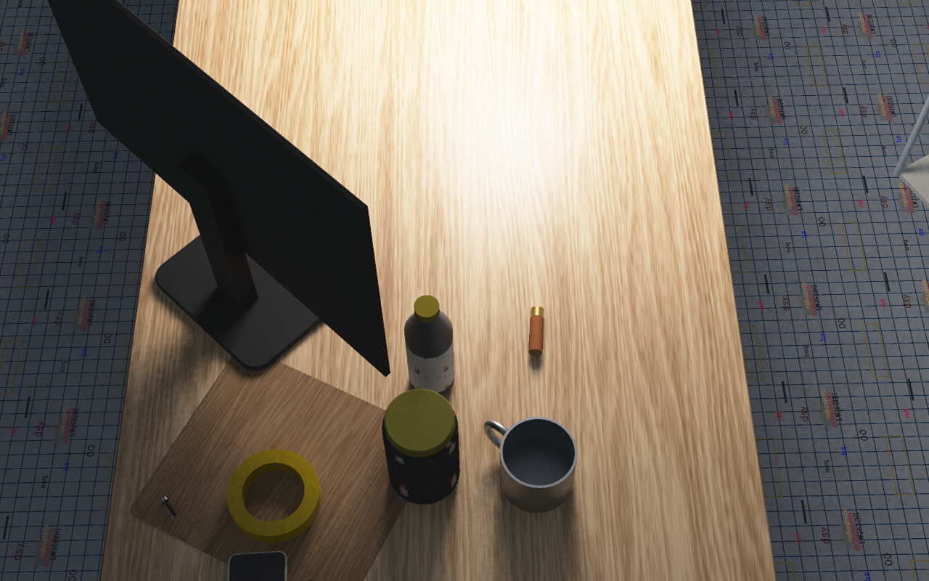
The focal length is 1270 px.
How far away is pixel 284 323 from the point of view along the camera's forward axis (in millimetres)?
1674

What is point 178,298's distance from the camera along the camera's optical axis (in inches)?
66.78

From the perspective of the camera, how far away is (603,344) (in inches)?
65.53

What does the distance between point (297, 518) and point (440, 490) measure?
0.174 meters

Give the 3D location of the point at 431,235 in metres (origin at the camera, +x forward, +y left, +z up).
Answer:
(1.757, 0.046, 0.076)

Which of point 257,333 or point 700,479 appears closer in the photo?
point 700,479

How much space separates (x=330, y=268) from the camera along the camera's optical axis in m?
1.396

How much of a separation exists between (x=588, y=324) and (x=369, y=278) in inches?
17.54

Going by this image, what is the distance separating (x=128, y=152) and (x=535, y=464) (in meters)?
1.596

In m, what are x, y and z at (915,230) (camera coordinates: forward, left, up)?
(2.695, -0.955, 0.127)

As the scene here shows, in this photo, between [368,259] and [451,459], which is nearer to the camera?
[368,259]

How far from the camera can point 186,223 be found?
1.773 metres

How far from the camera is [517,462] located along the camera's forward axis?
62.03 inches

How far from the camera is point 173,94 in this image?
140.1cm

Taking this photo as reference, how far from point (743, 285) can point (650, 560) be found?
1.218m

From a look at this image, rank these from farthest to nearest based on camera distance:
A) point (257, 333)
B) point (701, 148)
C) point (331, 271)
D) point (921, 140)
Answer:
point (921, 140) > point (701, 148) > point (257, 333) > point (331, 271)

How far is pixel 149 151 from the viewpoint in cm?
162.5
